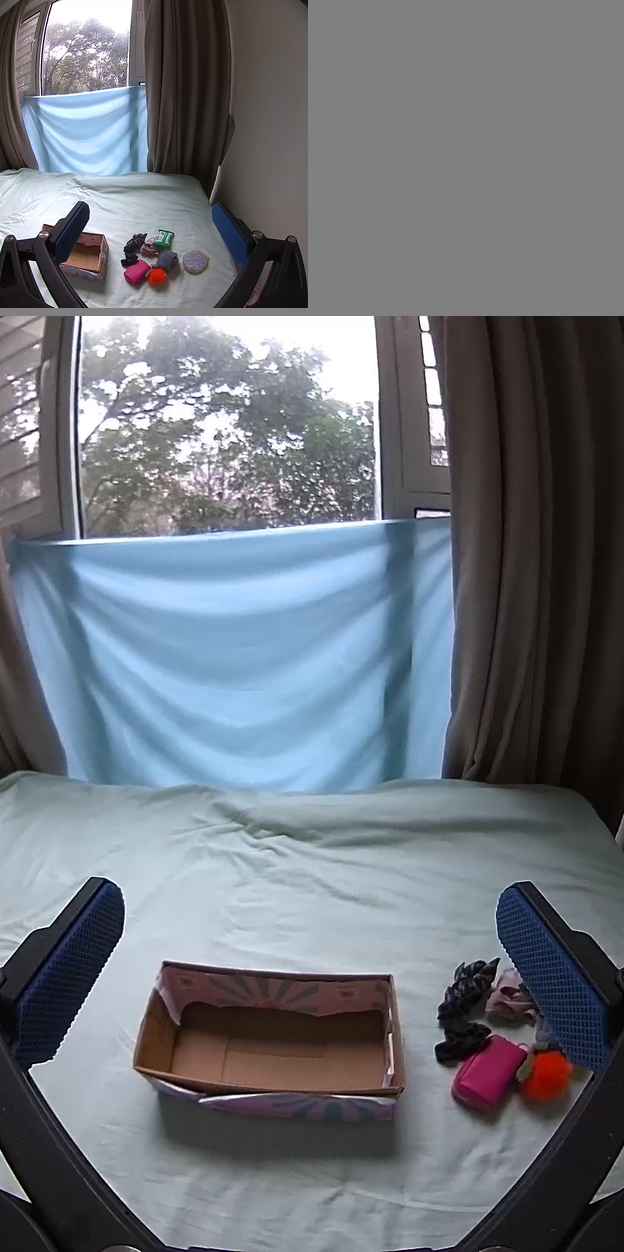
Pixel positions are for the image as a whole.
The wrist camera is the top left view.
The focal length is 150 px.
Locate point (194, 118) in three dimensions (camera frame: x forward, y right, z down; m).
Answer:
(0.852, 0.252, -0.222)

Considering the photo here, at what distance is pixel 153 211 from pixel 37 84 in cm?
135.2

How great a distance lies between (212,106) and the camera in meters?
0.807

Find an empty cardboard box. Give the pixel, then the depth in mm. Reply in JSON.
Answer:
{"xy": [92, 257], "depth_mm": 427}

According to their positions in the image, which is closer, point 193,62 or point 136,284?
point 136,284

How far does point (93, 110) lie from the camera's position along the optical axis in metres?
0.967

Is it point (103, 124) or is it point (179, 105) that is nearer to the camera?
point (179, 105)

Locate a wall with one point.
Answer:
(279, 119)

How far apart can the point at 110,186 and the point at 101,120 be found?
1.636ft

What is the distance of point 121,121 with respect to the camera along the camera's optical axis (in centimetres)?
102.4

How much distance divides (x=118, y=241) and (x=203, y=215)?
0.429 metres

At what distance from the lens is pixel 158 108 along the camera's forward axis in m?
0.790

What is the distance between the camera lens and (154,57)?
664 millimetres

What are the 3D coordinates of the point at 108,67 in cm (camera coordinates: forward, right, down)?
(89.7, -33.2, -64.6)

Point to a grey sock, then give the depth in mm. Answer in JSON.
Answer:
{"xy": [167, 258], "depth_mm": 397}

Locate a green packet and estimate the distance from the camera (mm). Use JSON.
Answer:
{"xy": [164, 238], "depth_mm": 505}

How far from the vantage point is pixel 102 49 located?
828mm

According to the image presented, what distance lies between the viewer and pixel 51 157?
3.578 feet

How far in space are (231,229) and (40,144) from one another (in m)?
1.461

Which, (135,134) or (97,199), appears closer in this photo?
(97,199)

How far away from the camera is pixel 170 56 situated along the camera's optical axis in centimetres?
65.6

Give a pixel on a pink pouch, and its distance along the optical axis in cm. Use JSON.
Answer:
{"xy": [136, 271], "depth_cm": 36.5}

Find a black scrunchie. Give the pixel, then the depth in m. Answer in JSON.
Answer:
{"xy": [134, 243], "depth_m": 0.483}
